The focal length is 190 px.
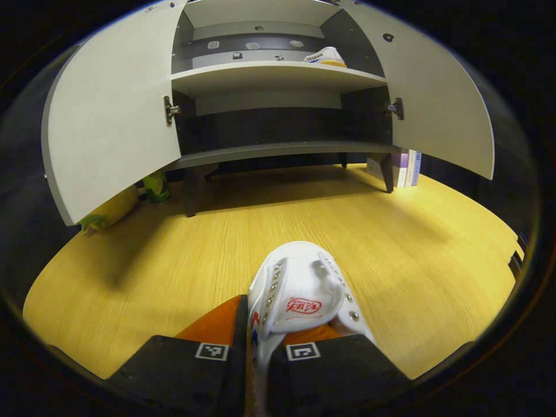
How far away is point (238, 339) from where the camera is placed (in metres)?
0.08

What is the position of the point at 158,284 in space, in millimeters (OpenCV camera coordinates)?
(-156, 116, 191)

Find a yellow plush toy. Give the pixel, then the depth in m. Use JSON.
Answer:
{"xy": [110, 211], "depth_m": 0.305}

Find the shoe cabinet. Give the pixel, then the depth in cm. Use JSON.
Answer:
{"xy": [269, 75], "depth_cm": 30.5}

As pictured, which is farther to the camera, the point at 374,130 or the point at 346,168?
the point at 346,168

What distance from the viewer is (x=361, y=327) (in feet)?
0.31

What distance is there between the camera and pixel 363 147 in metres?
0.32

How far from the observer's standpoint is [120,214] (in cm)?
33.6

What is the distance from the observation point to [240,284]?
0.663 ft

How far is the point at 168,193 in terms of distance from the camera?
0.44 m

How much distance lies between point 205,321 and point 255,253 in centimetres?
16.0

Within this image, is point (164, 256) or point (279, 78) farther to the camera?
point (279, 78)

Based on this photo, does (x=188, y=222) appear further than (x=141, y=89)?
Yes

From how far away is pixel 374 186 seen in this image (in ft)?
1.48

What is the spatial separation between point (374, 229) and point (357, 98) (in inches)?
17.04

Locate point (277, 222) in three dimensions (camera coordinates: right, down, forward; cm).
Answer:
(-0.1, 2.8, 32.7)

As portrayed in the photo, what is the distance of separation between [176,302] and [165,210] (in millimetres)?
299

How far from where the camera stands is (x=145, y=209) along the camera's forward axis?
400 millimetres

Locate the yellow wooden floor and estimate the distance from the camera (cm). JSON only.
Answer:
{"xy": [176, 255], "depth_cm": 24.9}

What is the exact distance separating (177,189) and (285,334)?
56.2 centimetres
